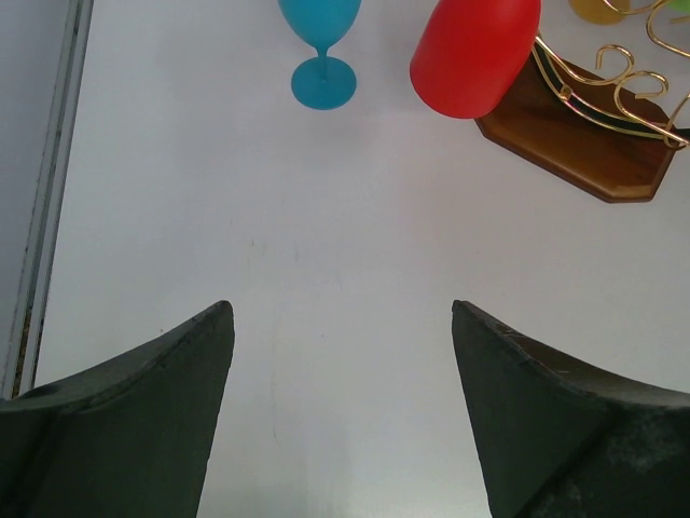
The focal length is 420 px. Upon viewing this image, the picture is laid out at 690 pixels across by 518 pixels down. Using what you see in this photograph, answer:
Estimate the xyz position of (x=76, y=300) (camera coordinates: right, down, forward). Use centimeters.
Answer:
(-26.7, 4.0, 40.7)

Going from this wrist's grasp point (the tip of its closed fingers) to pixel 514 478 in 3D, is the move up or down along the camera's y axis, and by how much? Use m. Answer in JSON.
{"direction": "down", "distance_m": 0.031}

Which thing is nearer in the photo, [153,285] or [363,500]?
[363,500]

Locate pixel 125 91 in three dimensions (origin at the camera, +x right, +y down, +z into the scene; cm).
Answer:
(-25.8, -19.5, 48.1)

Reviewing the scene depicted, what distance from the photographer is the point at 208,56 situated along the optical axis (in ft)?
1.622

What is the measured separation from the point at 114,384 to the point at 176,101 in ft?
1.548

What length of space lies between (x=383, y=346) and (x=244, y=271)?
0.154 metres

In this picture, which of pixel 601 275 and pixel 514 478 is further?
pixel 601 275

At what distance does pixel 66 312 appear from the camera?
0.404 meters

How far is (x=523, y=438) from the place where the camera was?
9.0cm

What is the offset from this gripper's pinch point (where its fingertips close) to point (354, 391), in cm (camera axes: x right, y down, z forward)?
(0.8, 10.1, 23.1)

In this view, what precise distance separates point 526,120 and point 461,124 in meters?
0.068

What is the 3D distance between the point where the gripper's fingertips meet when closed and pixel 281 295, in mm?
266

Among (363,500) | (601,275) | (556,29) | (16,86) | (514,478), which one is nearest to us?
(514,478)

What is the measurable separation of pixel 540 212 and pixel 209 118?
373mm

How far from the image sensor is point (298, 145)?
45.7 cm

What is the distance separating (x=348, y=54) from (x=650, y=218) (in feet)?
1.232

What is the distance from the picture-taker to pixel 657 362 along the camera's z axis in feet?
1.262

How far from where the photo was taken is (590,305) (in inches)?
15.79

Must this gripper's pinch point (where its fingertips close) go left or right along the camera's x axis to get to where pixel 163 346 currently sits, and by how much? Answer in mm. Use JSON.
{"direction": "left", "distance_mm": 43}

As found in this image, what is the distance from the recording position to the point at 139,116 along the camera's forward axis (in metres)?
0.470

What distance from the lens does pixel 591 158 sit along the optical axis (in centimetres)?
43.5

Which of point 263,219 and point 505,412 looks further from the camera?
point 263,219

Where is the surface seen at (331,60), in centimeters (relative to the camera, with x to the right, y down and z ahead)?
(-1.9, -23.2, 48.8)

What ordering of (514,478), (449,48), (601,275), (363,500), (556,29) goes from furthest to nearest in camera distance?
(556,29)
(601,275)
(363,500)
(449,48)
(514,478)

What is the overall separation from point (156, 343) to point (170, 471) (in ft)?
0.097

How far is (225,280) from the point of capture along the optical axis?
41.2cm
